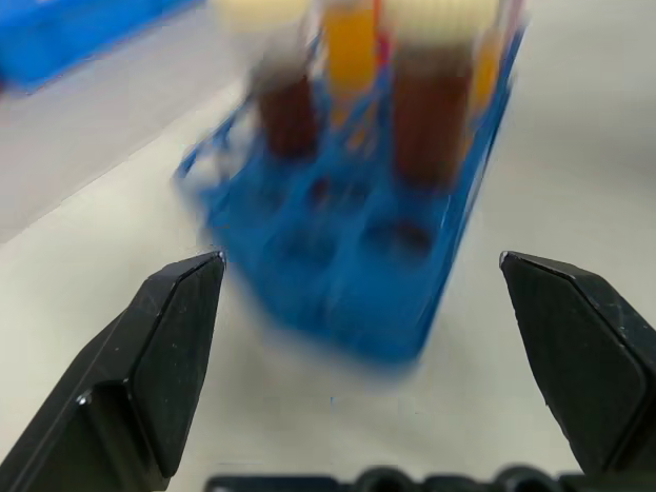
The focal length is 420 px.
[INFO] nearer to lens (point (x=154, y=422) / point (x=281, y=56)): Point (x=154, y=422)
[INFO] depth margin point (x=370, y=71) over point (x=156, y=375): 14.8 centimeters
[INFO] farther target (point (x=97, y=66), point (x=645, y=373)): Point (x=97, y=66)
